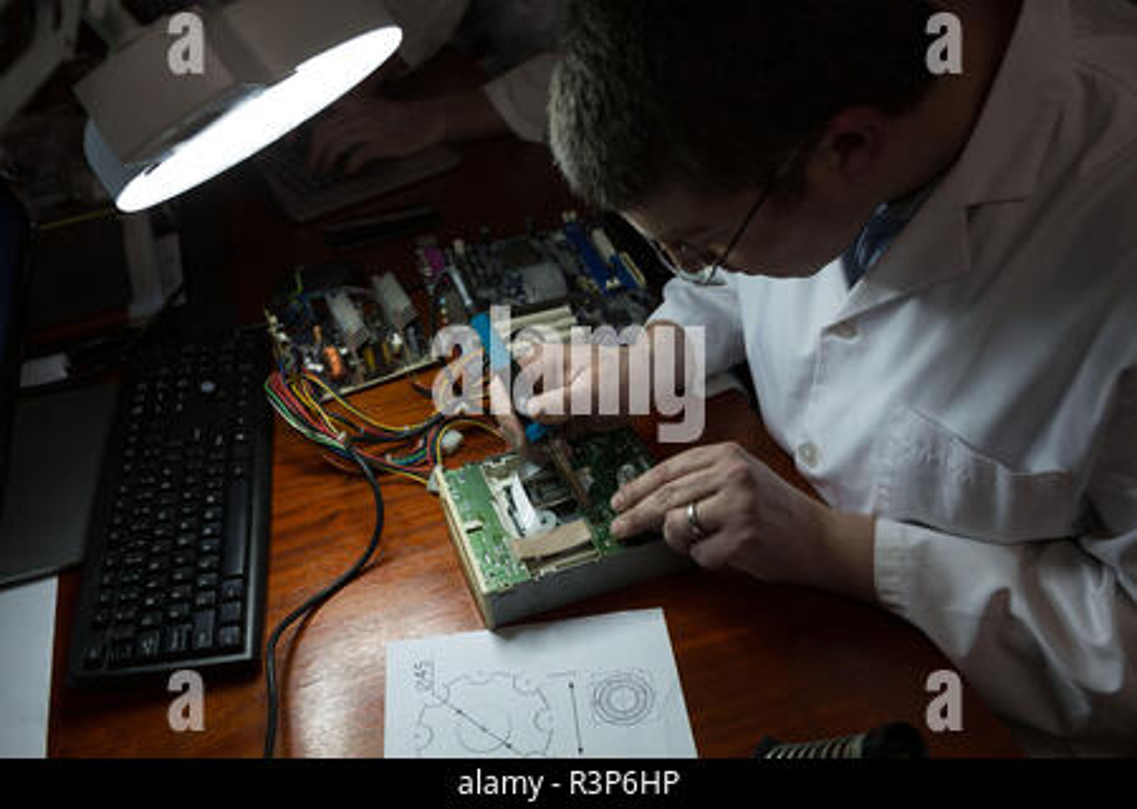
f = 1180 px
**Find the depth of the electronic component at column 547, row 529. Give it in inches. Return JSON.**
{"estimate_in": 34.8}

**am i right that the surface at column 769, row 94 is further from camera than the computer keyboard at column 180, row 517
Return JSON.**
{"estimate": false}

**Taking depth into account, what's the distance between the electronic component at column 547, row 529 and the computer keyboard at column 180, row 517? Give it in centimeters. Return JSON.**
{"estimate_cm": 28.9}

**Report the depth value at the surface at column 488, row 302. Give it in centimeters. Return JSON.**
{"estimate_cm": 107.1}

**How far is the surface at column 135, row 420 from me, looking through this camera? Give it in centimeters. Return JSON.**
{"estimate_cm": 99.9}

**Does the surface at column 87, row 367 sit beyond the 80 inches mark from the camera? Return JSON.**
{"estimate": false}

